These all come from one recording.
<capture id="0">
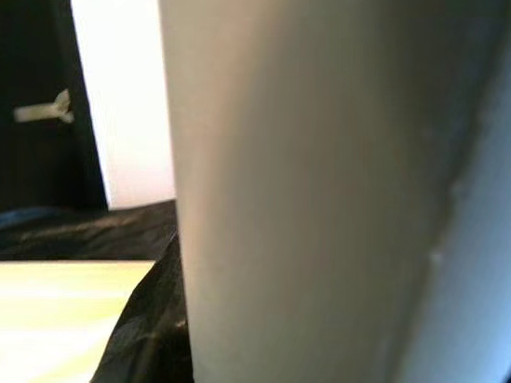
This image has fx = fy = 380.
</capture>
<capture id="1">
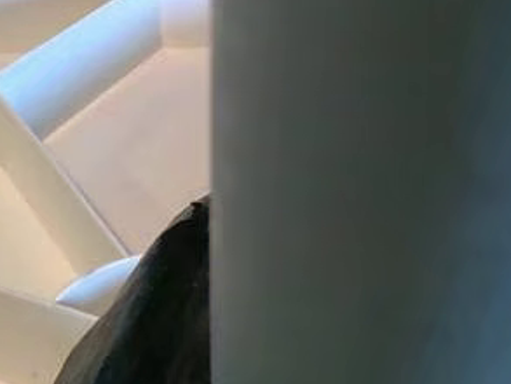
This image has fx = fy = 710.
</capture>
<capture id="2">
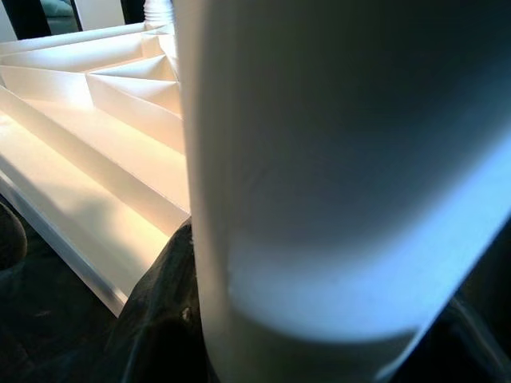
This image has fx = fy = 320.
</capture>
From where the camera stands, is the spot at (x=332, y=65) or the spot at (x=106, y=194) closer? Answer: That's the spot at (x=332, y=65).
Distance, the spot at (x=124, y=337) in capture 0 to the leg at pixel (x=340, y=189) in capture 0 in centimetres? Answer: ~4.4 cm
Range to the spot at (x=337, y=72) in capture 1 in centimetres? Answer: That's 5.0 cm.
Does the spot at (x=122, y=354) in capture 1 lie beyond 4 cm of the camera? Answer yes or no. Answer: yes
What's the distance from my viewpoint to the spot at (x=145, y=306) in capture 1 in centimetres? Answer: 7.0 cm.
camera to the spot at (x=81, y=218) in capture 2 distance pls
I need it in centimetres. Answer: About 16.1 cm from the camera.
